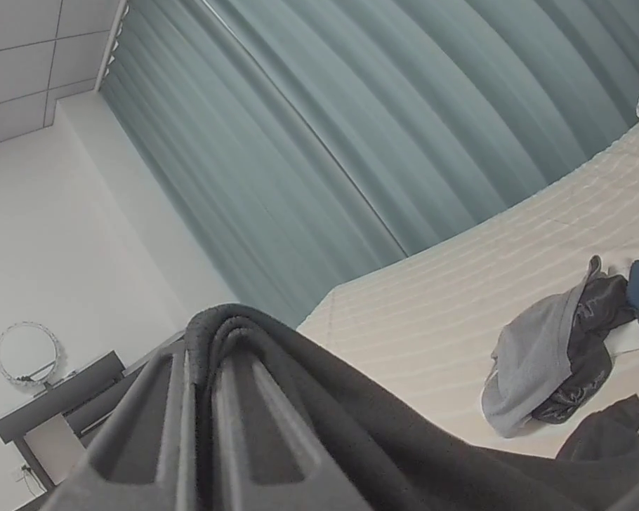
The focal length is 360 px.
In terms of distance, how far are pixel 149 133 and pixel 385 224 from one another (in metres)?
2.05

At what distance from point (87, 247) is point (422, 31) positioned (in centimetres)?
291.0

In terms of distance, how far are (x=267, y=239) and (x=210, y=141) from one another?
2.619 ft

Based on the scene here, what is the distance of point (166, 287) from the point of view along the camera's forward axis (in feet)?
9.28

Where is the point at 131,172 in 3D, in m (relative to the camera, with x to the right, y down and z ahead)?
(-1.617, -0.685, 2.813)

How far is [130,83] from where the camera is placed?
249.6cm

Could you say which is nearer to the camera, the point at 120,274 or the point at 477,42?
the point at 477,42

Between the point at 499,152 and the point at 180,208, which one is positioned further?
the point at 180,208

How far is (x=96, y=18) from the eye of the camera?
77.39 inches

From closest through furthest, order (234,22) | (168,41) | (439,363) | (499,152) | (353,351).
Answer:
(439,363) < (353,351) < (499,152) < (234,22) < (168,41)

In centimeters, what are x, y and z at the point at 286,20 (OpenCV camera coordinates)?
(-10.4, -118.4, 162.3)

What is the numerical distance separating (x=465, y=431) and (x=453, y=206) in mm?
1290

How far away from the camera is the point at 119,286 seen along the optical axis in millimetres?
2799

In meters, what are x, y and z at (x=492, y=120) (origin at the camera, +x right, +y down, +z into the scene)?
(0.757, -0.516, 1.474)

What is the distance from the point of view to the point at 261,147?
84.49 inches

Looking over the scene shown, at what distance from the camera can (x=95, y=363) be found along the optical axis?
2.25 m

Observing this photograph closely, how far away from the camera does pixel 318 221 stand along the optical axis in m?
2.23

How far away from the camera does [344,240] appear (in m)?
2.19

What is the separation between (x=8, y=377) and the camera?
2.06m

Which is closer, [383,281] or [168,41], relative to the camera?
[383,281]

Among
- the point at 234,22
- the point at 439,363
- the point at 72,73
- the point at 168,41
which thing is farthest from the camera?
the point at 72,73

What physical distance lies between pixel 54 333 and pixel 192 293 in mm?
1174

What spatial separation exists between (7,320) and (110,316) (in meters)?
0.84
